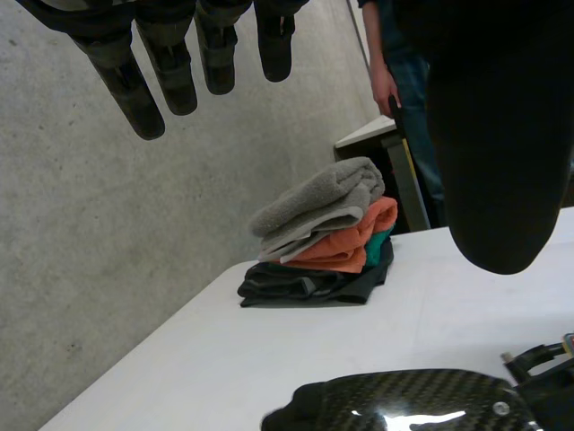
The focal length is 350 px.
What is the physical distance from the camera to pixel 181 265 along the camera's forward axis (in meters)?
0.83

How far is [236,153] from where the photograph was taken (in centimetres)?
108.7

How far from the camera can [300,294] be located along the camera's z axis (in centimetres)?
58.2

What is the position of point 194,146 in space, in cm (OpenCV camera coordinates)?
(-25.0, -19.2, 94.0)

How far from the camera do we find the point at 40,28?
658 mm

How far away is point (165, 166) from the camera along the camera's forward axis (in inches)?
33.32

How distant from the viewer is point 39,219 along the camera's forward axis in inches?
23.46

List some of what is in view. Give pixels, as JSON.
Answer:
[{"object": "person", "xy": [395, 63]}]

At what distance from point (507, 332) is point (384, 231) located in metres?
0.26

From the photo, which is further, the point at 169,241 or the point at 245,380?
the point at 169,241

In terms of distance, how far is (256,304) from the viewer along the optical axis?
0.66 meters

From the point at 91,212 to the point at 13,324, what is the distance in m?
0.23

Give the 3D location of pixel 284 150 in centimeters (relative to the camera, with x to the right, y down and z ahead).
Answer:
(-1.2, -25.8, 133.4)

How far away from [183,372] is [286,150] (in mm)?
963

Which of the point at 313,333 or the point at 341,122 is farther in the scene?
the point at 341,122

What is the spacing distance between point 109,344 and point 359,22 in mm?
2460

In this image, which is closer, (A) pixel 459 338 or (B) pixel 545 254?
(A) pixel 459 338

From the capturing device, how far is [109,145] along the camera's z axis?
73.3cm
